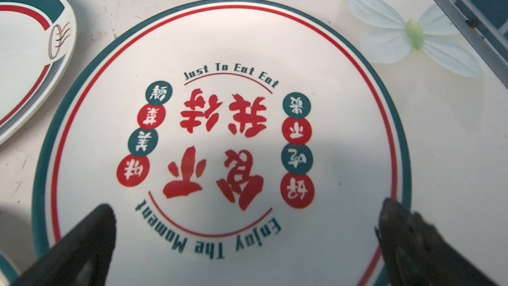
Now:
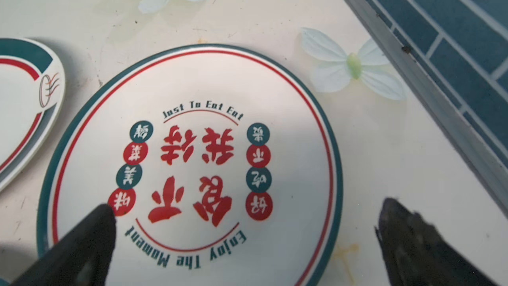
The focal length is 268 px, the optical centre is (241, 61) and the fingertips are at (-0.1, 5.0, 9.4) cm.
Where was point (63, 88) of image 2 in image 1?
[73, 39]
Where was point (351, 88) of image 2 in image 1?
[411, 60]
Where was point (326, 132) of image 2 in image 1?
[386, 106]
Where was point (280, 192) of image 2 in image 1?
[324, 176]
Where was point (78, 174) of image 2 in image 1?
[84, 135]
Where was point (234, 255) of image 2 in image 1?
[266, 247]
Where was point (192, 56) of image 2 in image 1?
[219, 10]
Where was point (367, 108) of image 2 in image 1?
[432, 85]
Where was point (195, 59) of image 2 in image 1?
[222, 14]
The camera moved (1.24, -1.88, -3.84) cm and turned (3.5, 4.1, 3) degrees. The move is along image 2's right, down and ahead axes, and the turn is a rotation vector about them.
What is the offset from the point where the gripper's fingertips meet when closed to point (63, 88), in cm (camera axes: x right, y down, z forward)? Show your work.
In image 1: (73, 39)
Lens distortion: small, but non-square pixels can throw off triangulation
Depth by eye ≈ 23.8 cm
Right of the camera = (x - centre x) × depth / focal length = (63 - 241) × 23.8 / 268 = -15.8 cm
Down from the camera = (y - centre y) × depth / focal length = (88 - 61) × 23.8 / 268 = 2.4 cm
From the fingertips = (right, down, depth) - fingertips = (-15.8, 2.4, 23.8) - (-0.1, 5.0, 9.4) = (-15.7, -2.6, 14.4) cm
Would closing now pinch that exact spot? no
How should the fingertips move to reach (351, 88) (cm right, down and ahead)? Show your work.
In image 1: (411, 60)
Lens distortion: small
Corrected for the turn = (411, 60) rotated by (-3.5, -4.1, -3) degrees = (385, 68)
Disparity in x = 385 - 351 = 34 px
Pixels from centre = 385 - 241 = 144 px
Depth = (focal length × move right - pixels from centre × move ahead) / disparity = (268 × 1.24 - 144 × (-3.84)) / 34 = (332.32 - (-552.96)) / 34 = 885.28 / 34 = 26.0 cm
Right of the camera = (x - centre x) × depth / focal length = (351 - 241) × 26.0 / 268 = 10.7 cm
Down from the camera = (y - centre y) × depth / focal length = (88 - 61) × 26.0 / 268 = 2.6 cm
From the fingertips = (right, down, depth) - fingertips = (10.7, 2.6, 26.0) - (-0.1, 5.0, 9.4) = (10.8, -2.4, 16.6) cm
Would closing now pinch that exact spot? no
